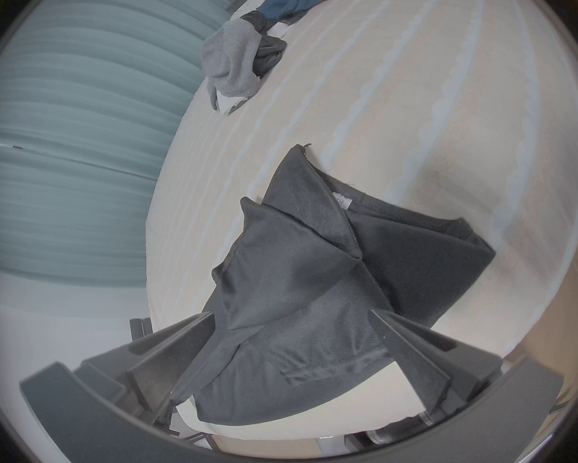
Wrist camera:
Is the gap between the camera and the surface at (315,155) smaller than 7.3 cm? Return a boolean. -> false
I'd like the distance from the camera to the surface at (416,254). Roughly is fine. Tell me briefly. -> Looks like 10 cm.
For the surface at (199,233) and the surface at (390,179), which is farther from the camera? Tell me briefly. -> the surface at (199,233)
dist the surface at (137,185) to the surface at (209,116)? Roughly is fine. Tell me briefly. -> Estimated: 136 cm.
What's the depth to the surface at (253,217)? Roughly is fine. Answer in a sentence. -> I'd estimate 20 cm.
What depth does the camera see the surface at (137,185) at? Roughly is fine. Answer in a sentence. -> The depth is 119 cm.
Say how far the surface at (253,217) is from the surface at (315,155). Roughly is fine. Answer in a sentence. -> The distance is about 10 cm.
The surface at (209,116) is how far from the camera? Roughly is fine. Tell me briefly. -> About 44 cm.
